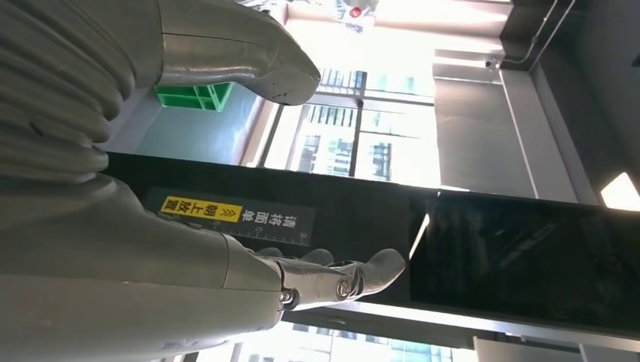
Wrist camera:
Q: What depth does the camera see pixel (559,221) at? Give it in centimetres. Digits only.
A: 31.9
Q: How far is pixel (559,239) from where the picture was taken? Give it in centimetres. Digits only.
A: 30.9
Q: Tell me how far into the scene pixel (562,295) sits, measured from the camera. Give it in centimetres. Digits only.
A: 28.2
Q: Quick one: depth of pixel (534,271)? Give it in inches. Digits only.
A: 11.5
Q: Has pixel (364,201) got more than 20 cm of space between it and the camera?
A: yes
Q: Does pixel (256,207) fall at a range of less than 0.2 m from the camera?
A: no
